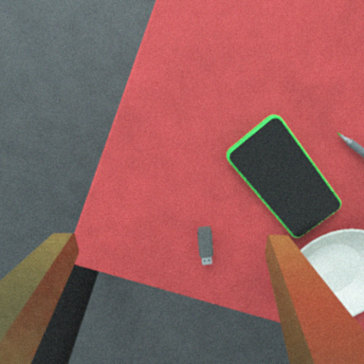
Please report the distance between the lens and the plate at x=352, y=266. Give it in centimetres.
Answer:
37.5cm
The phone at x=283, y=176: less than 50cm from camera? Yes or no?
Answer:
yes
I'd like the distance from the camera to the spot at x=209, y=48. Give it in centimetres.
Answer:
27.8cm
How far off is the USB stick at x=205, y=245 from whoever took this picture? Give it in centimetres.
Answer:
34.5cm
